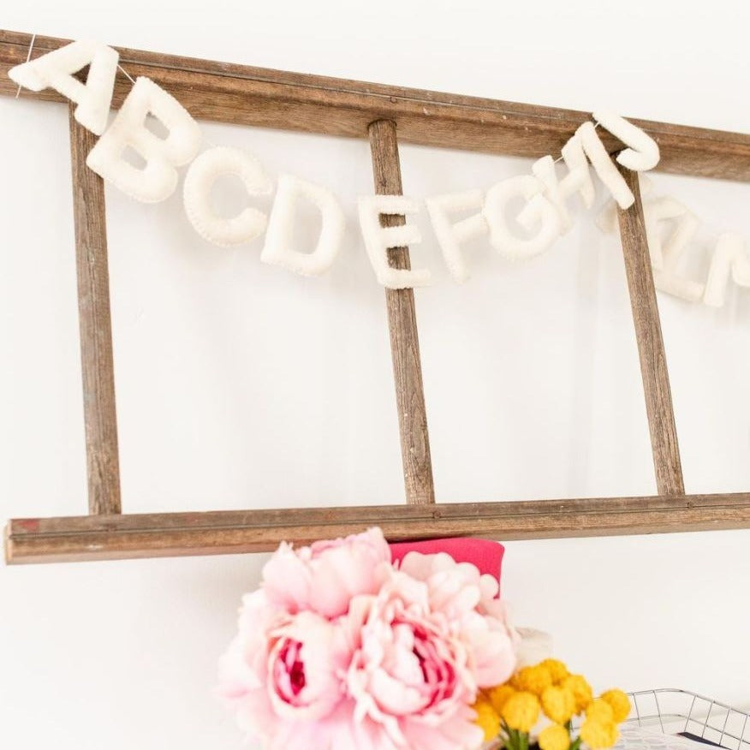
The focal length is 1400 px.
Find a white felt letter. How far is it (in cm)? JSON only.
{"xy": [146, 144], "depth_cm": 126.8}
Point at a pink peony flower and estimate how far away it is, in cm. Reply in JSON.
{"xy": [326, 573], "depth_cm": 108.0}
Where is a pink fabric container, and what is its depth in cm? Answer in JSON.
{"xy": [458, 552], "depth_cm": 123.7}
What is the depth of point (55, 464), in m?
1.263
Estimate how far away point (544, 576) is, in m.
1.408
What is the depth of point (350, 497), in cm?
135.3
